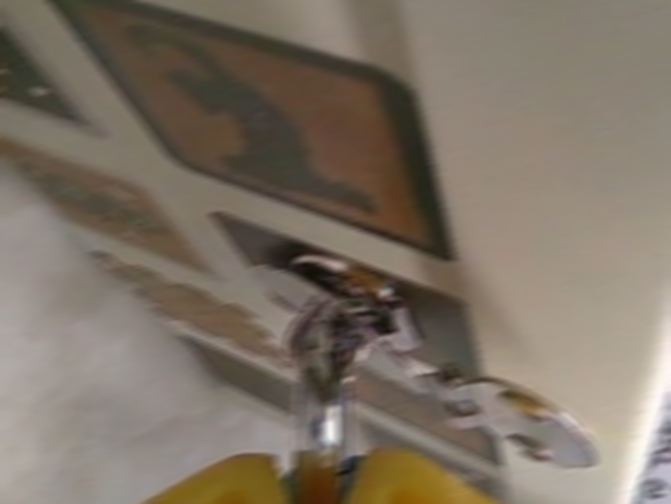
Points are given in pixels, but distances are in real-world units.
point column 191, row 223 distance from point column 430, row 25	60 mm.
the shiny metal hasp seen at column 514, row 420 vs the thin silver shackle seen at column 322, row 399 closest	The thin silver shackle.
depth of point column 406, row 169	70 mm.
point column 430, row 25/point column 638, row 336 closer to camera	Point column 430, row 25.
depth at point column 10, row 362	144 mm.
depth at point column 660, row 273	67 mm.
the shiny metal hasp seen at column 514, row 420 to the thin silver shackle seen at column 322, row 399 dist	31 mm.
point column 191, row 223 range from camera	108 mm.
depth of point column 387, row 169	71 mm.
